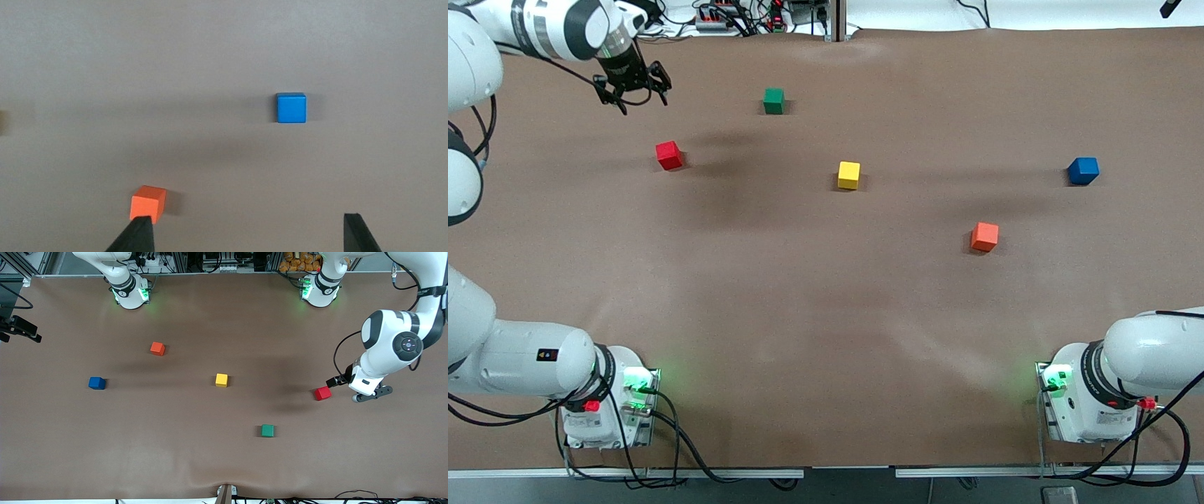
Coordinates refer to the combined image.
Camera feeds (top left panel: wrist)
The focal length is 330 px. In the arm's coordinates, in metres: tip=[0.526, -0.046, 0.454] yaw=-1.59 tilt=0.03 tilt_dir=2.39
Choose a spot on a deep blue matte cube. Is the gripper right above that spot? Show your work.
Deep blue matte cube: at (292, 108)
Where the gripper would land: (267, 99)
Gap right in the image ~ 0.043 m
Gap up in the image ~ -0.010 m
Image right, in the arm's axes = (cos(yaw), sin(yaw)) = (cos(-1.59), sin(-1.59)) = (-0.019, -1.000)
Image up, in the arm's axes = (-sin(yaw), cos(yaw)) = (1.000, -0.019)
Move = gap right * image right + gap up * image up = 0.043 * (-0.019, -1.000) + (-0.010) * (1.000, -0.019) = (-0.011, -0.043) m
Target = tip + move = (0.526, -0.046) + (-0.011, -0.043) = (0.515, -0.089) m
Length of the move = sqrt((-0.011)**2 + (-0.043)**2) = 0.044 m
Lined up (within 0.02 m)? 0.044 >= 0.02, so no
